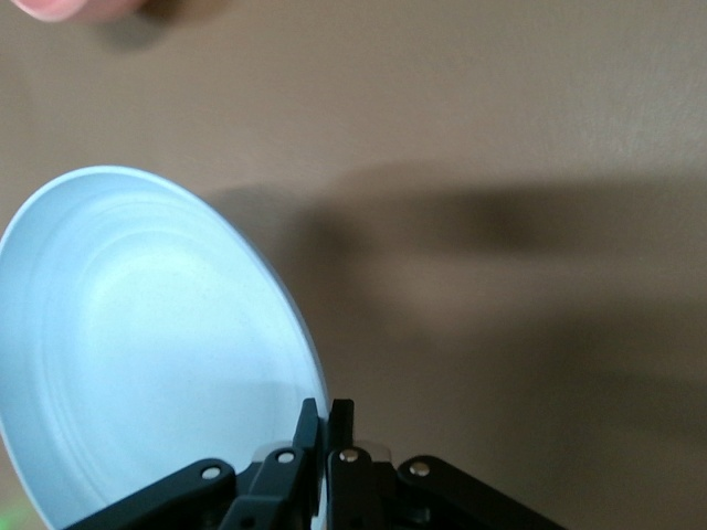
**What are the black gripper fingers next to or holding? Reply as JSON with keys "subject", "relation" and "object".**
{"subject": "black gripper fingers", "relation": "holding the edge of", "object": "light blue plate"}

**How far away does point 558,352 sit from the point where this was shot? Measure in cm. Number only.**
18.8

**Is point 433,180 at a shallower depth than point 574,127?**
no

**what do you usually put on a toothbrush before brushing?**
Toothpaste

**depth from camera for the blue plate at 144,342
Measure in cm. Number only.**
20.9

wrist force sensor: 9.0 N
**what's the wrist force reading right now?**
9.0 N

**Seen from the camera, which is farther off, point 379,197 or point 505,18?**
point 379,197

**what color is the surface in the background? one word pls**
Beige

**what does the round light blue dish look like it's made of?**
It looks like it's made of plastic.

